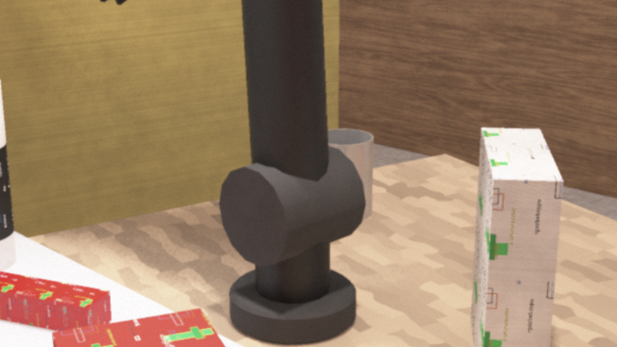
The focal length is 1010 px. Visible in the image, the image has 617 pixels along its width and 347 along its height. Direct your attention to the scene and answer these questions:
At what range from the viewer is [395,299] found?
45.92 inches

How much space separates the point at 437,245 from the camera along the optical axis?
4.334 feet

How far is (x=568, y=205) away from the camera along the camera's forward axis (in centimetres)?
146.5

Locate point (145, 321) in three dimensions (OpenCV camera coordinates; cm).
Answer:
(-15.8, 14.4, 97.3)

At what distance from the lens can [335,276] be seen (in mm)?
1141

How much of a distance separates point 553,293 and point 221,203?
0.358 meters

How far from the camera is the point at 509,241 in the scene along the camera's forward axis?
0.908m

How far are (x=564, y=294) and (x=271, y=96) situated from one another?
1.422 feet

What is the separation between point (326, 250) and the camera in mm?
1080

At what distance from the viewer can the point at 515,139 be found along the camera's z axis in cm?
100.5

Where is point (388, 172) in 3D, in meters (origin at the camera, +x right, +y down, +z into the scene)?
(0.127, -0.002, 1.607)

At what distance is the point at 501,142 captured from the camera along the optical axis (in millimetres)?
996

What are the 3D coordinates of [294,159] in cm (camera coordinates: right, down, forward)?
(-1.4, -1.4, 102.6)

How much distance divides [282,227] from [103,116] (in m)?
0.794

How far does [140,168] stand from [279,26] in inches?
33.46

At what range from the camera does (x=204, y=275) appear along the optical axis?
1.226 metres
